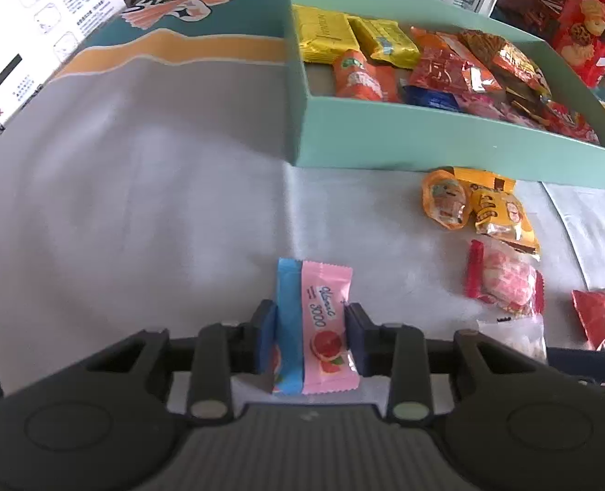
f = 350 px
Q1. The teal box at x=398, y=139 — depth in centimetres? No need to be exact. Just the number.
A1. 21

Q2. Work out how far the surface at x=492, y=478 is from the camera's viewpoint. In centimetres, please. No need to be exact. Just the number.
A2. 4

Q3. How far apart are the surface at x=74, y=220 and the teal box at x=398, y=139 in real space, point to point in centimetres? No need to be exact. Just the number.
A3. 21

Q4. If I drew a straight line from the surface at x=392, y=275 to the surface at x=217, y=410, how long would it be in centimetres? No need to be exact. Just the number.
A4. 15

Q5. the depth at the surface at x=392, y=275 in centimetres? No need to be exact. Just the number.
A5. 19

Q6. Compute the depth of the surface at x=143, y=162 in camera coordinates. In centimetres, please. No need to be exact. Just the number.
A6. 21

Q7. Distance of the surface at x=217, y=410 from camera < 4.3 cm? Yes or no?
A7. no

Q8. From the camera, how far is the surface at x=177, y=327 in centimetres? No need to be exact. Just the number.
A8. 16

